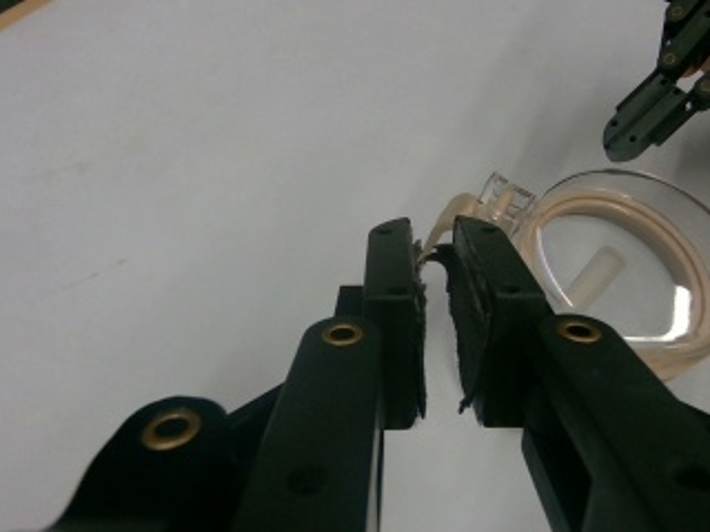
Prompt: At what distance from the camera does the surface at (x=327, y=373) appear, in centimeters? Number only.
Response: 7

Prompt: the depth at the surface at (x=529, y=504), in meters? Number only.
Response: 0.21

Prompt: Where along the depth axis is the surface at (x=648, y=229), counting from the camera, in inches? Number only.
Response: 7

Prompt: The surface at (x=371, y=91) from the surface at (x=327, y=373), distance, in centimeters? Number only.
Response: 30

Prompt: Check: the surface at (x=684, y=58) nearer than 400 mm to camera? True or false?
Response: true

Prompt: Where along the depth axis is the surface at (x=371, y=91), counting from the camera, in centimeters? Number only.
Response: 34

